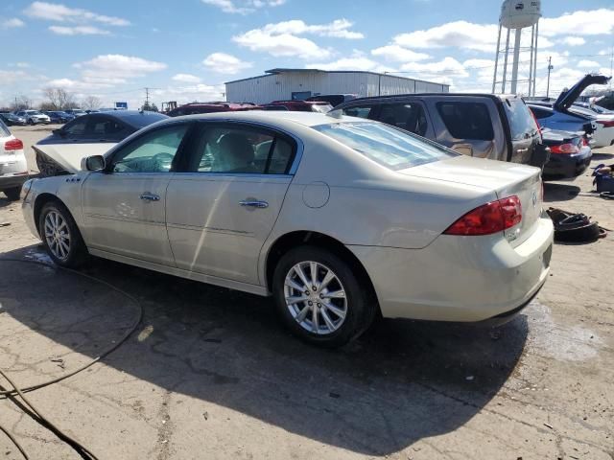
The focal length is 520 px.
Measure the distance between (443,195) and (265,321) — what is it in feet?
5.89

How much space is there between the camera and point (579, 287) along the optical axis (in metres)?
4.65

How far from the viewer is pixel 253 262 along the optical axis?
145 inches

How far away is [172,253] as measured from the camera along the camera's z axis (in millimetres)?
4188

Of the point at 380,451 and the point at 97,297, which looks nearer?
the point at 380,451

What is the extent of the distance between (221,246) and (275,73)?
48.0m

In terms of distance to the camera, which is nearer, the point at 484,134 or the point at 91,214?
the point at 91,214

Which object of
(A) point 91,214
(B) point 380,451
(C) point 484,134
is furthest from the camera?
(C) point 484,134

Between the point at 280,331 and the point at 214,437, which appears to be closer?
the point at 214,437

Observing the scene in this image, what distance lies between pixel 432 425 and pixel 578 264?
3370 millimetres

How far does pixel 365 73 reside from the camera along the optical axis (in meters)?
49.4

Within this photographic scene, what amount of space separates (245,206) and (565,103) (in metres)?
11.1

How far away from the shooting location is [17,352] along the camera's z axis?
359 cm

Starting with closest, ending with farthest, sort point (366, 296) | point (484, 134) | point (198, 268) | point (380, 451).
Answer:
point (380, 451), point (366, 296), point (198, 268), point (484, 134)

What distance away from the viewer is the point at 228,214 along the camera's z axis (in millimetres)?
3713

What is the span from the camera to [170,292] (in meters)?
4.66

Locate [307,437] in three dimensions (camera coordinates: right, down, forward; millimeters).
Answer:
(2, 1067, 2654)

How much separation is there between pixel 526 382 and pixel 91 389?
8.61 feet

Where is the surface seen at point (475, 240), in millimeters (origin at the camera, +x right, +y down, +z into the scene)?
(939, 56, 2881)

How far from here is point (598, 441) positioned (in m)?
2.57

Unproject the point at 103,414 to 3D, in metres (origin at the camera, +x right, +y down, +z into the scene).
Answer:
(-1.13, 1.03, 2.88)

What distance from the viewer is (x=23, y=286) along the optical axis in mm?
4852

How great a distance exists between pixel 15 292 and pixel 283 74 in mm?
47162
